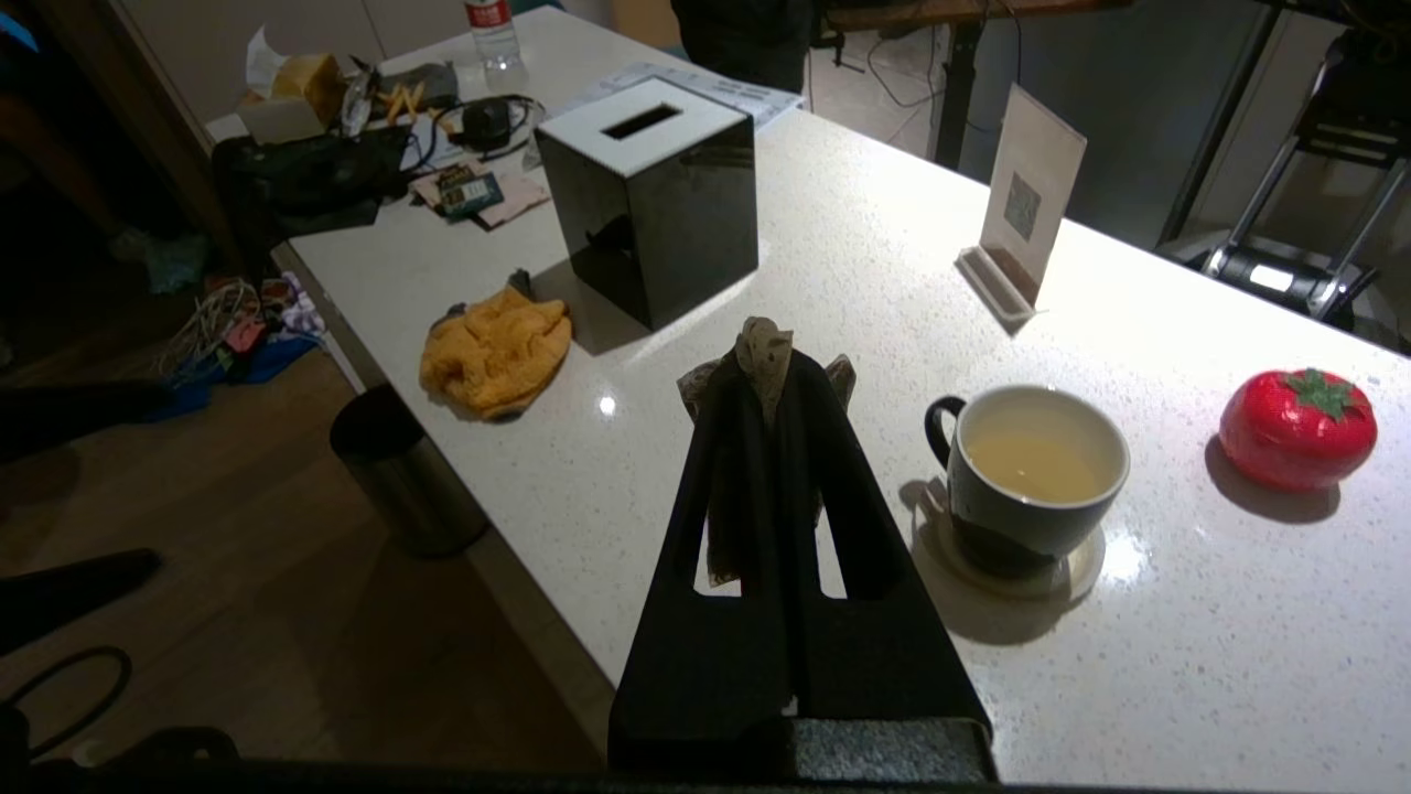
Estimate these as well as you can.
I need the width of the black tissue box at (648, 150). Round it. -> The black tissue box at (648, 150): about 7 inches.
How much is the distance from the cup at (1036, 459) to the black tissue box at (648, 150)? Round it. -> About 15 inches.
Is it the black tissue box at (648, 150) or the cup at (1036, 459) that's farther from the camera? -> The black tissue box is farther.
